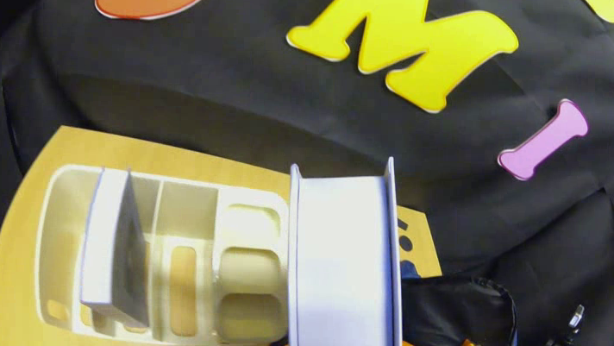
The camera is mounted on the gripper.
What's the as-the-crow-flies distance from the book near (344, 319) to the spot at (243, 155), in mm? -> 596 mm
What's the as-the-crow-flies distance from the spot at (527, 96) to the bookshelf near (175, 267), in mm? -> 815 mm
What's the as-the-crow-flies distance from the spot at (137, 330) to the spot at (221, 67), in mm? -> 518 mm
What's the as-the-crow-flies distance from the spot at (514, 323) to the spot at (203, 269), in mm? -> 531 mm
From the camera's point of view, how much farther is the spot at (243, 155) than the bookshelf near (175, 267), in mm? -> 215 mm
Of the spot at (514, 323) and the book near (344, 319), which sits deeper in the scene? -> The spot at (514, 323)
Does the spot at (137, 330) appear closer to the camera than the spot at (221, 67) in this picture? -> Yes
